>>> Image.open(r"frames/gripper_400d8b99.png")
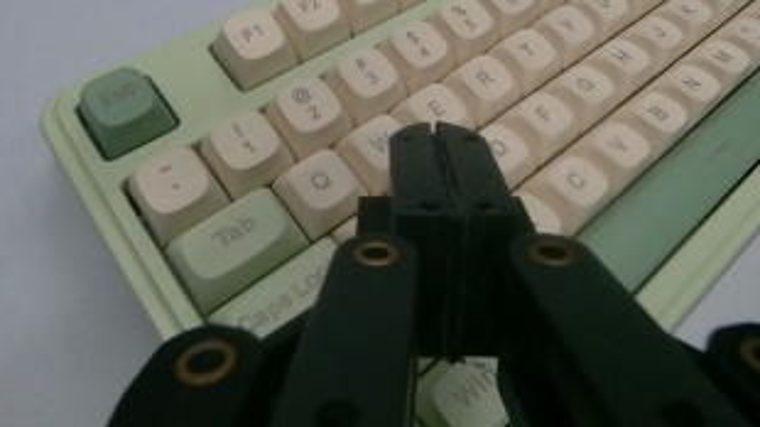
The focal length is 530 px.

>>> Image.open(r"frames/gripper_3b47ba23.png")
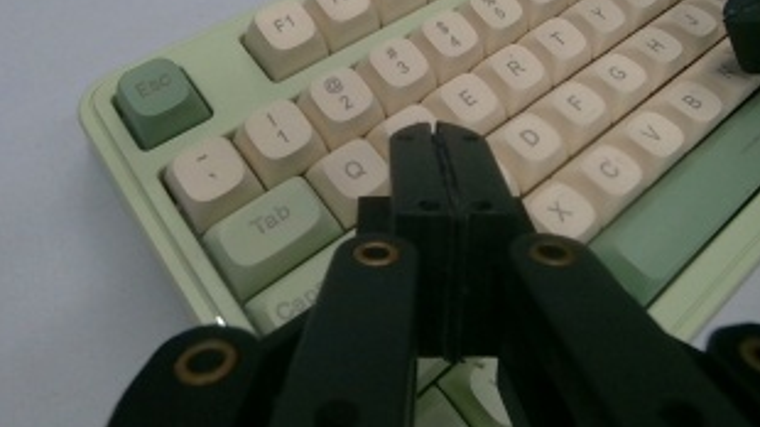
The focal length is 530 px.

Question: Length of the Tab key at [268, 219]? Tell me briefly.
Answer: I'd put the Tab key at [268, 219] at 1.0 inches.

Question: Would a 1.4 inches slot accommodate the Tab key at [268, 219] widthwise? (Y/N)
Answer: Y

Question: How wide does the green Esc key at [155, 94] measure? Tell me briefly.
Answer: The green Esc key at [155, 94]: about 0.8 inches.

